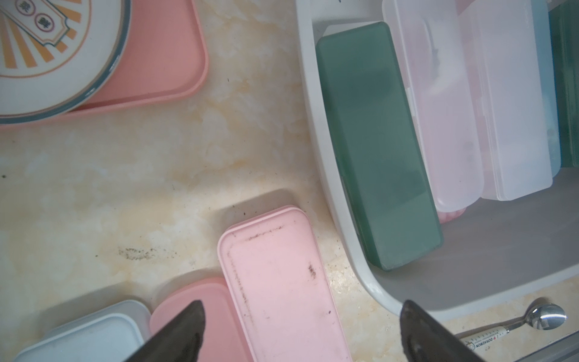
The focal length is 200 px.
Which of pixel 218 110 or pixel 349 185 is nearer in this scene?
pixel 349 185

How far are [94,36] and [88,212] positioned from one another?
0.460 feet

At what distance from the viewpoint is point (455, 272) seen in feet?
0.62

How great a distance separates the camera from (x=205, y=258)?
0.20m

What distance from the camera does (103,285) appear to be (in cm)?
18.5

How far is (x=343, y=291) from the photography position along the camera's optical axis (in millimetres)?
231

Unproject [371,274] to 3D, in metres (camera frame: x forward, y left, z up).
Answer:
(0.138, -0.052, -0.054)

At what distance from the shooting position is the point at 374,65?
0.17m

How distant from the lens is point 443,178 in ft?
0.65

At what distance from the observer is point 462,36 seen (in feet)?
0.68

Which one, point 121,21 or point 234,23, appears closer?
point 121,21

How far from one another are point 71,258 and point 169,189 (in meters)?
0.10

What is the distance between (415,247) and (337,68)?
0.16m

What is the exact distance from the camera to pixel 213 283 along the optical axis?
0.19 metres

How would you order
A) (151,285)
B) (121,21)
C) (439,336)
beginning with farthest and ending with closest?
(151,285), (121,21), (439,336)

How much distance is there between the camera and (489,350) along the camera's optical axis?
0.28m

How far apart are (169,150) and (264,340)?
0.619 ft

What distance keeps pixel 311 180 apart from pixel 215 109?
0.12 m

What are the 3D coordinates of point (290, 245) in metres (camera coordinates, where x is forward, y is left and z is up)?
(0.189, 0.004, -0.048)

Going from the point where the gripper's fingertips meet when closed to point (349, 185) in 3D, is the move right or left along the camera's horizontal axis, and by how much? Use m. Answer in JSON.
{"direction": "right", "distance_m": 0.048}

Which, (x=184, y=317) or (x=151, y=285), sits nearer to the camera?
(x=184, y=317)

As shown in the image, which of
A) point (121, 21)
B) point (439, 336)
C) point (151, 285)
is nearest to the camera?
point (439, 336)

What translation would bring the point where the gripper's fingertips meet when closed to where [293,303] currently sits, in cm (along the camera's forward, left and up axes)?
(9.5, 0.2, -4.9)

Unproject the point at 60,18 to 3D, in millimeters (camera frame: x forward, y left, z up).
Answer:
(164, 189, 130)

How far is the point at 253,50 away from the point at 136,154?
0.15m

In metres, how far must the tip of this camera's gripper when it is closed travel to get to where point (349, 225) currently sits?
0.06

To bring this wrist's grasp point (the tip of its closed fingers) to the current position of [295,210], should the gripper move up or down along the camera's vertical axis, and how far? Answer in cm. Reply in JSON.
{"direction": "up", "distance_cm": 3.2}
